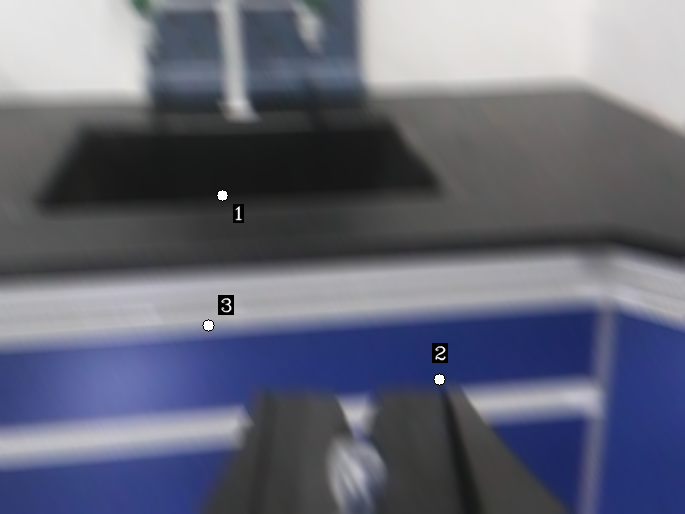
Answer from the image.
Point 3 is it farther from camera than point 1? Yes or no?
no
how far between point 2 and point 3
280mm
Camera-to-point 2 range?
955mm
